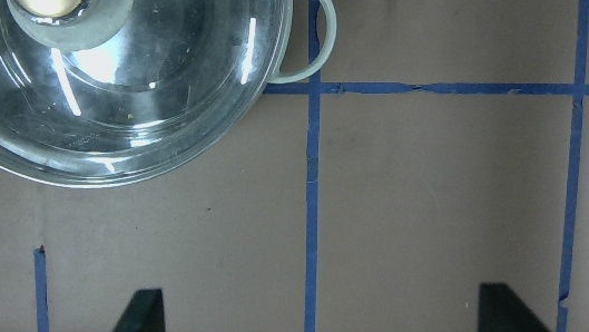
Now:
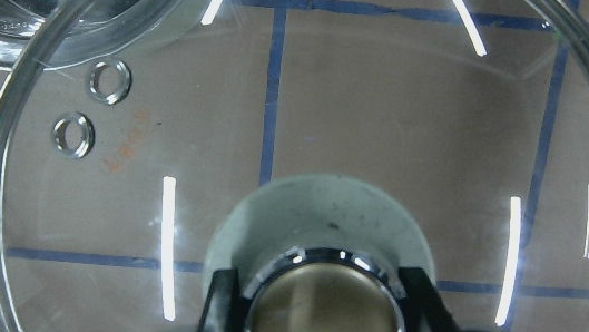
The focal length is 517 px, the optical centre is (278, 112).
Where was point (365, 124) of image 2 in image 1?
[402, 193]
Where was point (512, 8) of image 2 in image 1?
[526, 76]
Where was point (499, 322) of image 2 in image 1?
out of view
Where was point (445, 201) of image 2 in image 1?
[484, 260]
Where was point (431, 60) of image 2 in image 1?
[457, 130]
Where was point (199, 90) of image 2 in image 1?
[245, 175]
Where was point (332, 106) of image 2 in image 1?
[369, 179]
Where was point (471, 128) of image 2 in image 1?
[501, 190]
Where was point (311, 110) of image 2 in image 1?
[350, 185]
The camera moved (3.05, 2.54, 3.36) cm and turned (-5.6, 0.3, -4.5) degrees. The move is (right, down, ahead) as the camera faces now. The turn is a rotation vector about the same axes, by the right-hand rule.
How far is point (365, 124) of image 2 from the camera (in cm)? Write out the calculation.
Match in image 1: (402, 193)
Lens distortion: small
Corrected for the turn = (402, 193) rotated by (5.6, -0.3, 4.5) degrees = (393, 151)
Disparity in x = 393 - 365 = 28 px
Pixels from centre = 393 - 278 = 115 px
Depth = (focal length * move right - pixels from centre * move ahead) / disparity = (517 * 3.05 - 115 * 3.36) / 28 = (1576.85 - 386.4) / 28 = 1190.45 / 28 = 42.5 cm
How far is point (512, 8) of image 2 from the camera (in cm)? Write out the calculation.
Match in image 1: (526, 76)
Lens distortion: small
Corrected for the turn = (526, 76) rotated by (5.6, -0.3, 4.5) degrees = (529, 45)
Disparity in y = 45 - 8 = 37 px
Pixels from centre = 45 - 112 = -67 px
Depth = (focal length * move down - pixels from centre * move ahead) / disparity = (517 * 2.54 - (-67) * 3.36) / 37 = (1313.18 - (-225.12)) / 37 = 1538.3 / 37 = 41.6 cm
